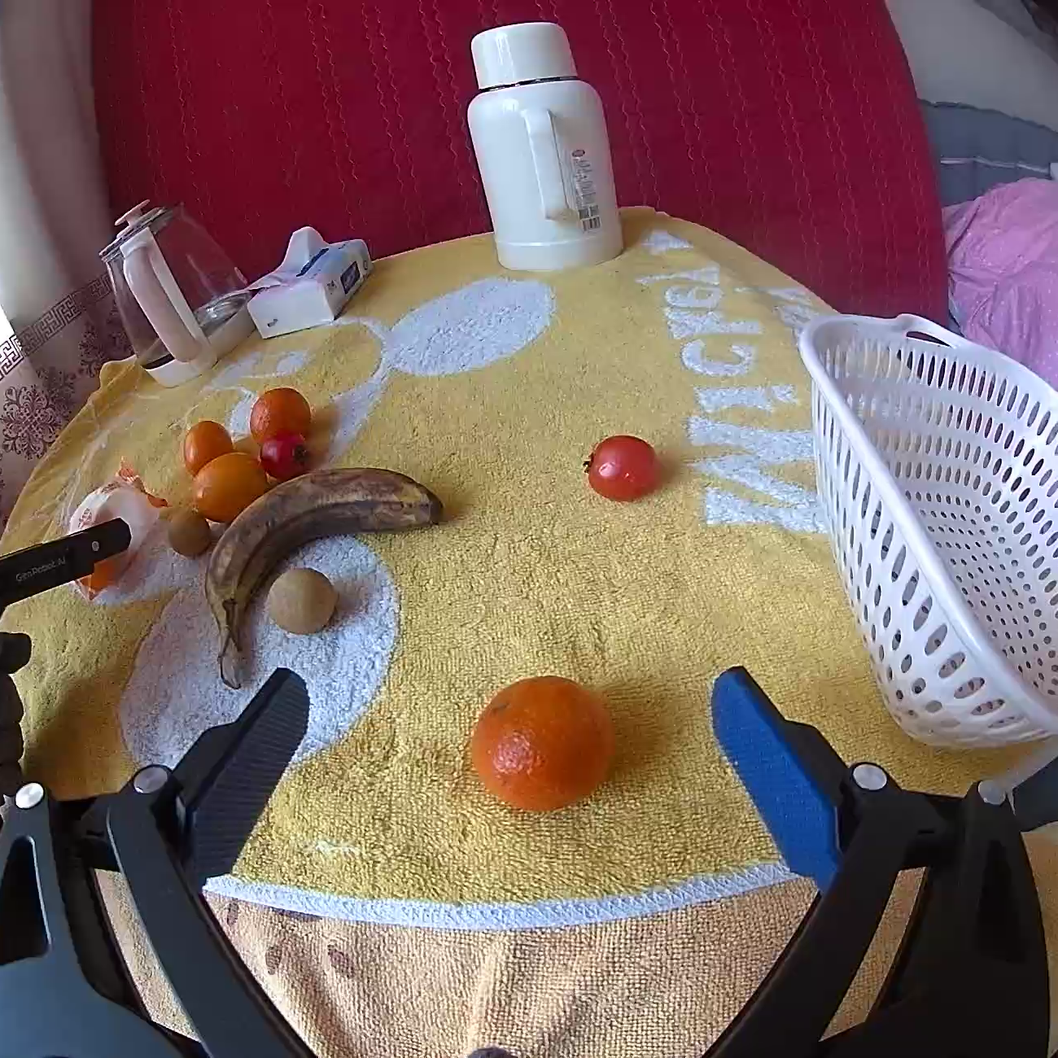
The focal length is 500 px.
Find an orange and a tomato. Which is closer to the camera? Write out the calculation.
Orange: at (544, 736), depth ≈ 11.8 cm
Tomato: at (622, 468), depth ≈ 19.4 cm
Compare the depths: 11.8 < 19.4
Answer: orange
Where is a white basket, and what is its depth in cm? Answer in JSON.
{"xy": [929, 442], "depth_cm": 15.5}
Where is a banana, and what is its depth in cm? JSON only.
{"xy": [337, 501], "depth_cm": 21.0}
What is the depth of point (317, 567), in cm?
21.7
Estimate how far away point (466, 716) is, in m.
0.156
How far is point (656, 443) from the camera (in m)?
0.226
